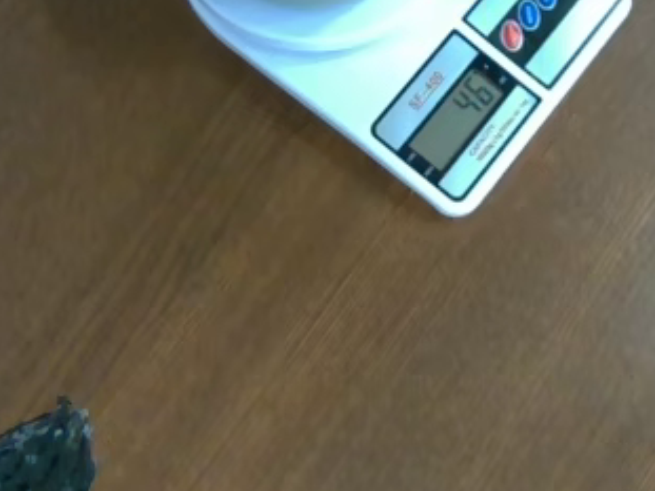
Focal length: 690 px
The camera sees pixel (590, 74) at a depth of 0.338 m.
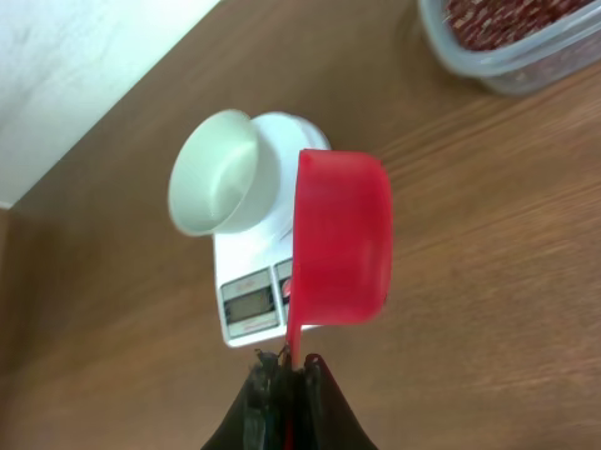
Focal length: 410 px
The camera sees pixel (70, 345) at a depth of 0.627 m.
